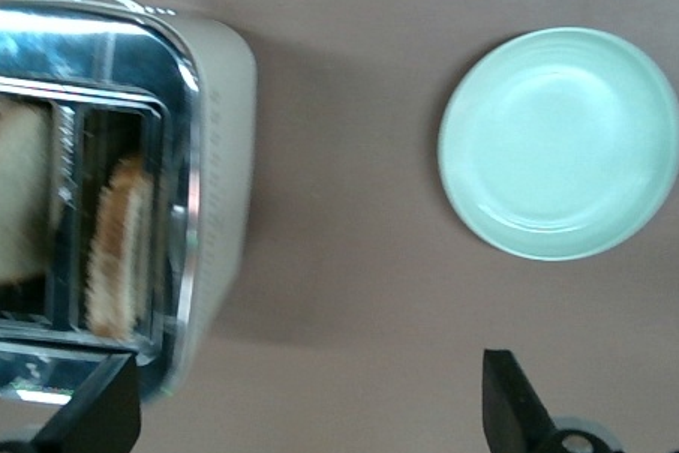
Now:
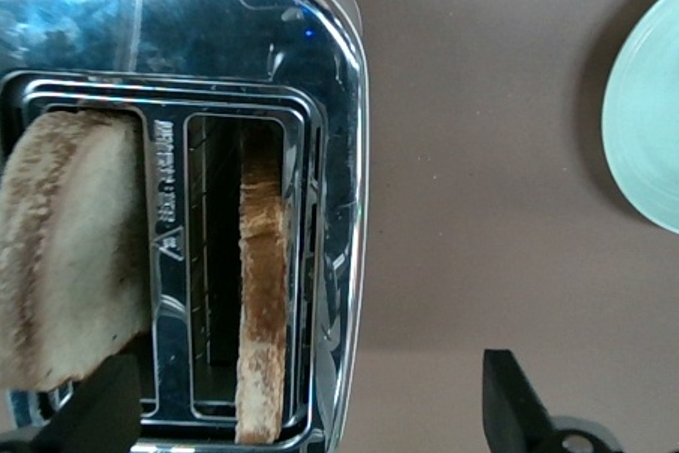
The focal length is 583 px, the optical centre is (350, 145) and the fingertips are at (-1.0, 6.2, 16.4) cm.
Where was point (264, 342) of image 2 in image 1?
[112, 256]
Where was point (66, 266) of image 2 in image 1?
out of view
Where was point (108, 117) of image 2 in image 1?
[31, 104]
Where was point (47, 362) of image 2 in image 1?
out of view
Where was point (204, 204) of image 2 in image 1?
[101, 177]
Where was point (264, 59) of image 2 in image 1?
[133, 72]
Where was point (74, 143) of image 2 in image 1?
[1, 113]
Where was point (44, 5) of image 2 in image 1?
out of view
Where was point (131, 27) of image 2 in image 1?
[49, 46]
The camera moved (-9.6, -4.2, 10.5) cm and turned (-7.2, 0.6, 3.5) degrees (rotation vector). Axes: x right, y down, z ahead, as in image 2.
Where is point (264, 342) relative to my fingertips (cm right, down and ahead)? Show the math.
Same point in image 1: (112, 256)
Lens distortion: small
Without the rotation = (112, 256) rotated by (7.2, -0.6, -3.5) degrees = (114, 196)
Shift in x = 114 - 264 = -150 px
Pixels from centre = 114 - 350 = -236 px
Depth = (focal length · move right - pixels from centre · move ahead) / shift = (583 · (-9.6) - (-236) · 10.5) / (-150) = (-5596.8 - (-2478)) / (-150) = -3118.8 / (-150) = 20.8 cm
Right of the camera = (x - centre x) · depth / focal length = (264 - 350) · 20.8 / 583 = -3.1 cm
Down from the camera = (y - centre y) · depth / focal length = (342 - 145) · 20.8 / 583 = 7.0 cm
From the fingertips = (right, down, depth) - fingertips = (-3.1, 7.0, 20.8) - (-1.0, 6.2, 16.4) = (-2.1, 0.8, 4.4) cm
Between the fingers? no
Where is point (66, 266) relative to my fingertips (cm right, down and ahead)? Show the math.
Same point in image 1: out of view, so can't triangulate
Depth ≈ 19.2 cm
Right of the camera = (x - centre x) · depth / focal length = (66 - 350) · 19.2 / 583 = -9.4 cm
Down from the camera = (y - centre y) · depth / focal length = (266 - 145) · 19.2 / 583 = 4.0 cm
From the fingertips = (right, down, depth) - fingertips = (-9.4, 4.0, 19.2) - (-1.0, 6.2, 16.4) = (-8.4, -2.2, 2.8) cm
Between the fingers? no
